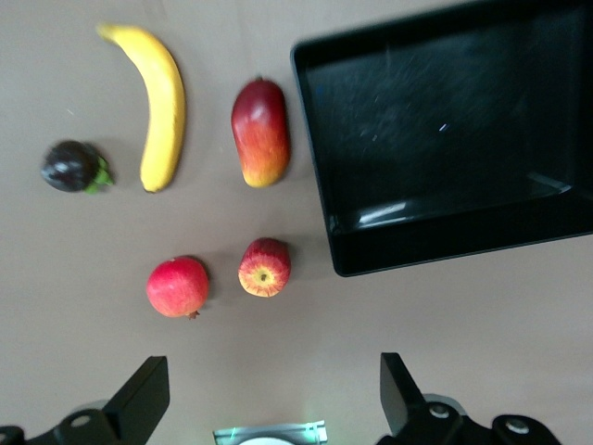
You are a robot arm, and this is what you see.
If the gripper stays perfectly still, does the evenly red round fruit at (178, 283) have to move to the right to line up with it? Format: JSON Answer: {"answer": true}
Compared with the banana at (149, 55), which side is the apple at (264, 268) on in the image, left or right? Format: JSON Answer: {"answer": "right"}
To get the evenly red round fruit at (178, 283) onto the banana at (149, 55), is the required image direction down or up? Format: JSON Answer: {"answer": "up"}
